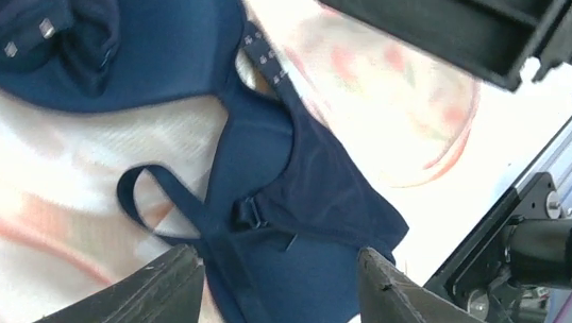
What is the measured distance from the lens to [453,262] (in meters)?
0.39

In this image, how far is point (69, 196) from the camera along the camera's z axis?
223 millimetres

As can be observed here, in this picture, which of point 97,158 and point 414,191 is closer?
point 97,158

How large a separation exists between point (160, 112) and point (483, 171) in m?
0.31

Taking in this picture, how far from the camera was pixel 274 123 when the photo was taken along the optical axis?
9.64 inches

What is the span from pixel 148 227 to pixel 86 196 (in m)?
0.03

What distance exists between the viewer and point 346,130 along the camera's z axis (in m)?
0.33

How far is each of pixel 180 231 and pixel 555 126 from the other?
451mm

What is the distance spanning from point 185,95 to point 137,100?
0.02 metres

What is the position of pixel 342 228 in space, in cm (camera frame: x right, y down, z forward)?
(3.3, 4.0, 26.8)

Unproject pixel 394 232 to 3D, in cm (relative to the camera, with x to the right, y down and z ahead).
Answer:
(7.1, 4.6, 29.6)

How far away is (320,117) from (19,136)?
17.8cm

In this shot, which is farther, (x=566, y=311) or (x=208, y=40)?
(x=566, y=311)

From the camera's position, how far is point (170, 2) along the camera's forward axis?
214 mm

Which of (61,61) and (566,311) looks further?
(566,311)

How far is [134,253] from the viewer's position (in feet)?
0.78

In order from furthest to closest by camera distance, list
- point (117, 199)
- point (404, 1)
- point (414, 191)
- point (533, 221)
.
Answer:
point (533, 221), point (414, 191), point (117, 199), point (404, 1)

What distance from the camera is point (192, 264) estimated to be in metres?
0.13

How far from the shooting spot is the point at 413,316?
85 mm

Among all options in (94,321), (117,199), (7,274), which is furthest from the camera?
(117,199)

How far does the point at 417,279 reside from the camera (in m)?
0.36

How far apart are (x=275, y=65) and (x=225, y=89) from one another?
4.2cm

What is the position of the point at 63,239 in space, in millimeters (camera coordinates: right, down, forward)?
(-107, 38, 219)
